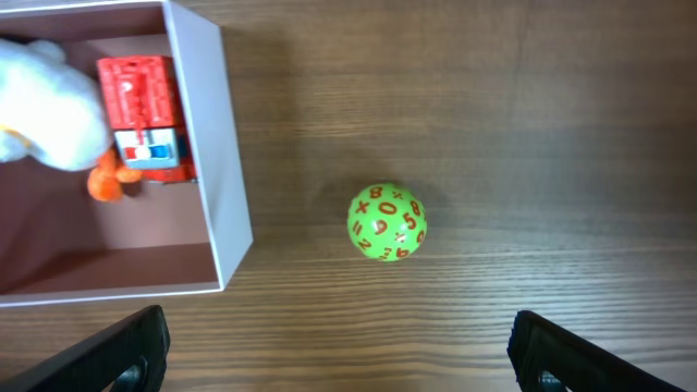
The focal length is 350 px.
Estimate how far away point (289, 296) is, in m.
0.357
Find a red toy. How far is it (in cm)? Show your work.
Pixel: (136, 76)
Endpoints: (133, 56), (159, 181)
Size in the image = √((159 - 133)² + (181 - 56)²) = 128 px
Actual size ≈ 9.0 cm
Depth = focal length × actual size / size in the image = 350 × 9.0 / 128 = 24.6 cm
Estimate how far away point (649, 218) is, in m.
0.336
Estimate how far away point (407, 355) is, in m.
0.378
